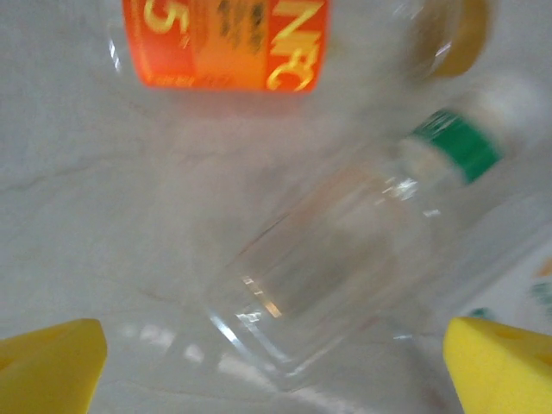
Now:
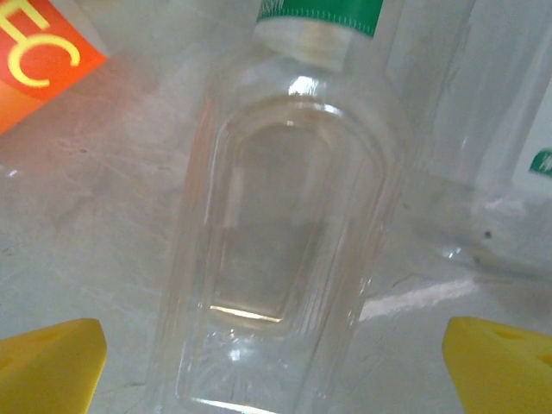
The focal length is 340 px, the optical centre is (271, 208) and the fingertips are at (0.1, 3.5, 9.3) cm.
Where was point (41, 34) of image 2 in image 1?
[301, 70]
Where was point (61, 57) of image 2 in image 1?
[296, 83]
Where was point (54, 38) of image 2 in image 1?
[304, 74]
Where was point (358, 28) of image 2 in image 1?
[461, 175]
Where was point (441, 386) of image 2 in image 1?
out of view
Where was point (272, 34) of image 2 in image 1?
[409, 147]
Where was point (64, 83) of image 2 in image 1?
[279, 93]
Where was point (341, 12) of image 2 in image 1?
[462, 161]
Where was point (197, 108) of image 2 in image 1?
[327, 149]
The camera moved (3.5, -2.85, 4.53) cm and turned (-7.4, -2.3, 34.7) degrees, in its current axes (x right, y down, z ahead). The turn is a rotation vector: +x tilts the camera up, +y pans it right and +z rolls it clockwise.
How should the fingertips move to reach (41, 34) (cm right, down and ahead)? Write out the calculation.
Match in image 1: (301, 70)
Lens distortion: small
With the camera's turn undone = (301, 70) rotated by (7.4, 2.3, -34.7) degrees = (213, 22)
Disparity in x = 213 − 41 = 172 px
Pixels from centre = 213 − 271 = -58 px
Depth = (focal length × move right − pixels from centre × move ahead) ÷ disparity = (340 × 3.5 − (-58) × 4.53) ÷ 172 = (1190 − (-262.74)) ÷ 172 = 1452.74 ÷ 172 = 8.4 cm
Right of the camera = (x − centre x) × depth ÷ focal length = (41 − 271) × 8.4 ÷ 340 = -5.7 cm
Down from the camera = (y − centre y) × depth ÷ focal length = (34 − 208) × 8.4 ÷ 340 = -4.3 cm
Offset = (right, down, depth) − fingertips = (-5.7, -4.3, 8.4) − (0.1, 3.5, 9.3) = (-5.8, -7.8, -0.9) cm
Between the fingers? no
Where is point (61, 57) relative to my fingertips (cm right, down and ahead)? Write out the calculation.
Match in image 1: (296, 83)
Lens distortion: small
With the camera's turn undone = (296, 83) rotated by (7.4, 2.3, -34.7) degrees = (217, 38)
Disparity in x = 217 − 61 = 156 px
Pixels from centre = 217 − 271 = -54 px
Depth = (focal length × move right − pixels from centre × move ahead) ÷ disparity = (340 × 3.5 − (-54) × 4.53) ÷ 156 = (1190 − (-244.62)) ÷ 156 = 1434.62 ÷ 156 = 9.2 cm
Right of the camera = (x − centre x) × depth ÷ focal length = (61 − 271) × 9.2 ÷ 340 = -5.7 cm
Down from the camera = (y − centre y) × depth ÷ focal length = (57 − 208) × 9.2 ÷ 340 = -4.1 cm
Offset = (right, down, depth) − fingertips = (-5.7, -4.1, 9.2) − (0.1, 3.5, 9.3) = (-5.8, -7.6, -0.1) cm
Between the fingers? no
